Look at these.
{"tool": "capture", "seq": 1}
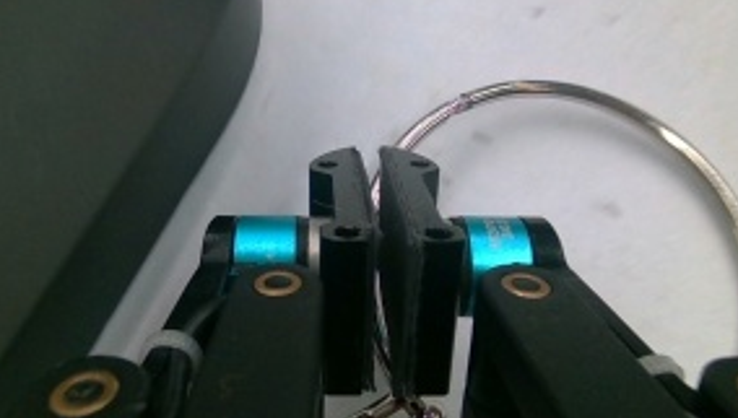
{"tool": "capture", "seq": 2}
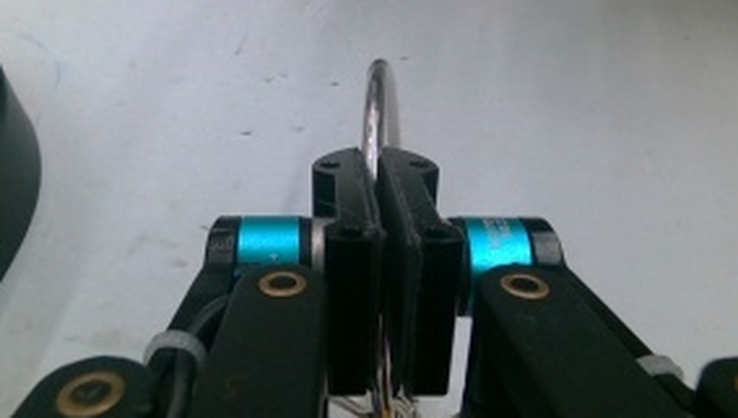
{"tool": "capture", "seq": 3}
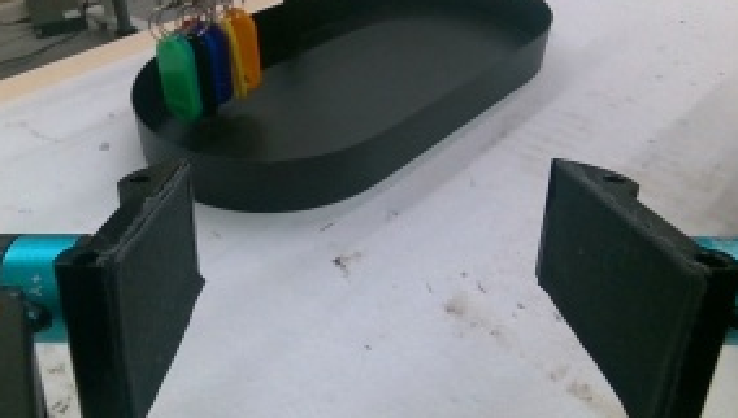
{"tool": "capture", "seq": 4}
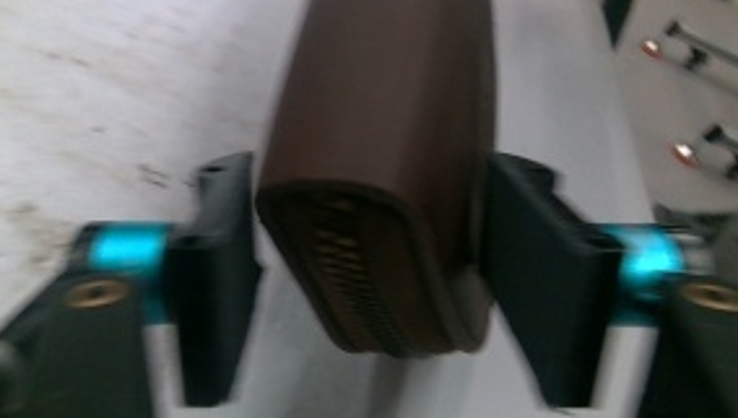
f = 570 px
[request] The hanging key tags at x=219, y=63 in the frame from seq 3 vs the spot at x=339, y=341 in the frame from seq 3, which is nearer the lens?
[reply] The spot at x=339, y=341 in the frame from seq 3.
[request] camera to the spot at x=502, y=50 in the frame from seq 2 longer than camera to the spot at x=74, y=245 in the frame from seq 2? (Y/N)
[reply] Y.
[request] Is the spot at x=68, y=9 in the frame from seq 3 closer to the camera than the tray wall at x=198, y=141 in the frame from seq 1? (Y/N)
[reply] N.
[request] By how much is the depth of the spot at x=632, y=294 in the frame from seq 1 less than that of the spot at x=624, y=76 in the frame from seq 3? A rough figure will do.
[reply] 252 millimetres.
